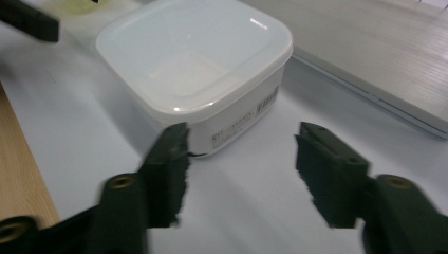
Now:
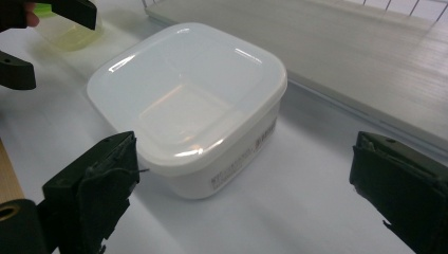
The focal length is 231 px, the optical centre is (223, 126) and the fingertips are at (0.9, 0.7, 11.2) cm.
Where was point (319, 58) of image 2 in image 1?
[325, 36]
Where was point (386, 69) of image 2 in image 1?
[390, 50]
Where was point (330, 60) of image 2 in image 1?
[336, 39]
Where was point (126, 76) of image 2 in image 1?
[134, 36]
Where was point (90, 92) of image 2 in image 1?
[99, 47]
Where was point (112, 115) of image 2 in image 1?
[122, 71]
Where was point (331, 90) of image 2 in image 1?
[334, 67]
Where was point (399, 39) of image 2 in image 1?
[407, 24]
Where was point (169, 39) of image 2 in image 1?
[176, 4]
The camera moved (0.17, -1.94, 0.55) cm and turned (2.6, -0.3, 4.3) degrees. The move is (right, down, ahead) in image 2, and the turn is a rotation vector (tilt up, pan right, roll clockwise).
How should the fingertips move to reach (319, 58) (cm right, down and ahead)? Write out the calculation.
Match in image 1: (325, 36)
Lens distortion: small
With the camera's turn undone = (325, 36) rotated by (-2.6, 0.3, -4.3) degrees = (318, 40)
Parallax in y = 40 - 58 = -18 px
Pixels from centre = 40 - 126 = -86 px
Depth = (focal length * move down - pixels from centre * move ahead) / parallax = (231 * (-1.94) - (-86) * 0.55) / (-18) = (-448.14 - (-47.3)) / (-18) = -400.84 / (-18) = 22.3 cm
Right of the camera = (x - centre x) * depth / focal length = (319 - 223) * 22.3 / 231 = 9.3 cm
Down from the camera = (y - centre y) * depth / focal length = (58 - 126) * 22.3 / 231 = -6.6 cm
Offset = (right, down, depth) - fingertips = (9.3, -6.6, 22.3) - (0.9, 0.7, 11.2) = (8.4, -7.3, 11.1) cm
If I closed now, would that point be between the fingertips? no
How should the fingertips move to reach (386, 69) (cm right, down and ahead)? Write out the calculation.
Match in image 1: (390, 50)
Lens distortion: small
With the camera's turn undone = (390, 50) rotated by (-2.6, 0.3, -4.3) degrees = (384, 49)
Parallax in y = 49 - 69 = -20 px
Pixels from centre = 49 - 126 = -77 px
Depth = (focal length * move down - pixels from centre * move ahead) / parallax = (231 * (-1.94) - (-77) * 0.55) / (-20) = (-448.14 - (-42.35)) / (-20) = -405.79 / (-20) = 20.3 cm
Right of the camera ~ 14.5 cm
Down from the camera ~ -5.1 cm
Offset = (right, down, depth) - fingertips = (14.5, -5.1, 20.3) - (0.9, 0.7, 11.2) = (13.6, -5.8, 9.1) cm
If I closed now, would that point be between the fingertips? no
